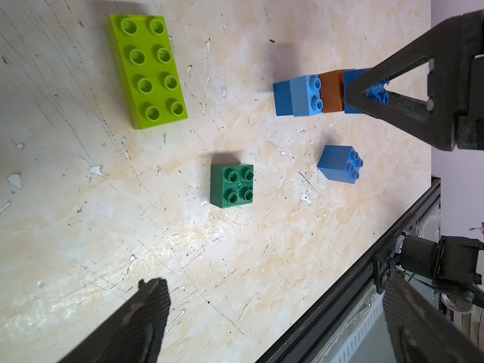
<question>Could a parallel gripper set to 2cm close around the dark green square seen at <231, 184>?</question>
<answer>No</answer>
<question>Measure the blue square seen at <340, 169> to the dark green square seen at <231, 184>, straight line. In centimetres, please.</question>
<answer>That's roughly 14cm.</answer>
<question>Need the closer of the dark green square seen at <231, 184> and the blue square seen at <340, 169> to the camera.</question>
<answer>I'd say the dark green square.</answer>
